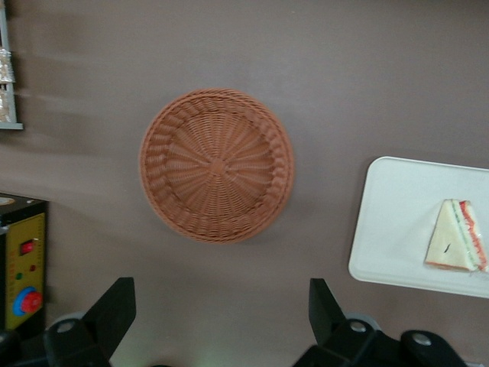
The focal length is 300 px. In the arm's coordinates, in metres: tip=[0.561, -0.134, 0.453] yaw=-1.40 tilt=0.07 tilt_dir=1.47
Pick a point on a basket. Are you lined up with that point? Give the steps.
Basket: pixel (216, 160)
Where the gripper would land: (254, 181)
Gap right in the picture: about -0.077 m
Gap up in the picture: about 0.044 m
Picture right, in the arm's axes = (cos(yaw), sin(yaw)) = (cos(-1.40), sin(-1.40)) = (0.170, -0.985)
Picture up, in the arm's axes = (-sin(yaw), cos(yaw)) = (0.985, 0.170)
Move = gap right * picture right + gap up * picture up = -0.077 * (0.170, -0.985) + 0.044 * (0.985, 0.170) = (0.030, 0.083) m
Target = tip + move = (0.561, -0.134) + (0.030, 0.083) = (0.591, -0.051) m
Distance to move = sqrt(0.030^2 + 0.083^2) = 0.088 m
Lined up (within 0.02 m)? 0.088 >= 0.02, so no
